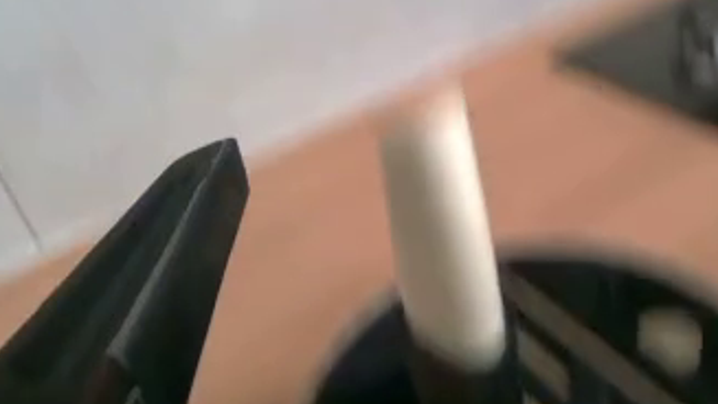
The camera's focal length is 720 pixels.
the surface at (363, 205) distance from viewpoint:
62.6 cm
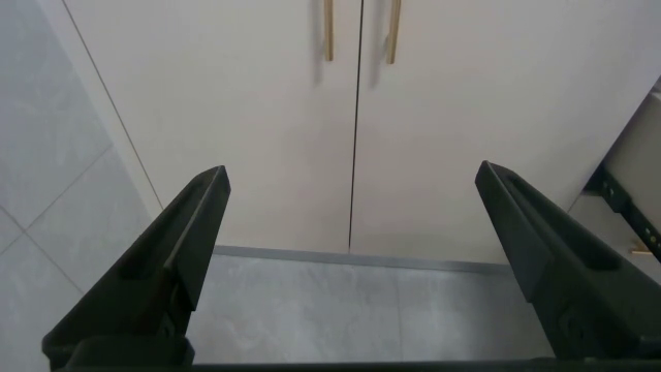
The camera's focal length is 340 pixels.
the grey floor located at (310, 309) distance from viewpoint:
80.9 cm
